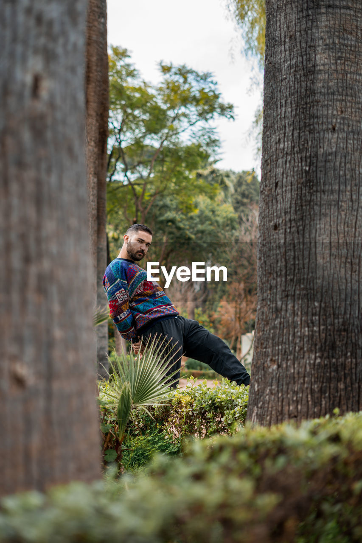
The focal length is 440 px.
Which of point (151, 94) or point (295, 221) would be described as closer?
point (295, 221)

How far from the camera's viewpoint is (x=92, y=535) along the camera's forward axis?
1.09 meters

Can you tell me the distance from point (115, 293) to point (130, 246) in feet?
1.83

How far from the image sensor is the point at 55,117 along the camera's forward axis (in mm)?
1443

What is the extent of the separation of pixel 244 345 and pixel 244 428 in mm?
12133

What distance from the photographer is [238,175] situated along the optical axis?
33.5 m

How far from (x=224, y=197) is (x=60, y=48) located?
3024cm

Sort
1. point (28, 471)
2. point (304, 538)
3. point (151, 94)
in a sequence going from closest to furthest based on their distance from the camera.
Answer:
point (28, 471) → point (304, 538) → point (151, 94)

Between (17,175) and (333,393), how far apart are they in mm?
1892

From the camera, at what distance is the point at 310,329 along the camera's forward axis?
7.96 feet

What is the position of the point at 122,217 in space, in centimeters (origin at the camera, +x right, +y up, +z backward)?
(-230, 212, -1755)

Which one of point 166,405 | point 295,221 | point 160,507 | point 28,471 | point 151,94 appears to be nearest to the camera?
point 160,507

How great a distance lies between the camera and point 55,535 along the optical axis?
3.51 ft

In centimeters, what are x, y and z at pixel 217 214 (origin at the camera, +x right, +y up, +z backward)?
(192, 306, -2359)

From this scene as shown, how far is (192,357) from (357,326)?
2.41 m

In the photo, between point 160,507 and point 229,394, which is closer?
point 160,507

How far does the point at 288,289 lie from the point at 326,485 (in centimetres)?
111

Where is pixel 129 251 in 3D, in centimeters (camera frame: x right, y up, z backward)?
(-54, 21, -462)

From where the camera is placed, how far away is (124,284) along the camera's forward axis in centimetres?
436

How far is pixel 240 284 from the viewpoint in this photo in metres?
13.6

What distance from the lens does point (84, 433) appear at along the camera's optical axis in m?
1.46

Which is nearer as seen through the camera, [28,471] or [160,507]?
[160,507]

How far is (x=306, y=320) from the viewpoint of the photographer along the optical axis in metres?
2.44
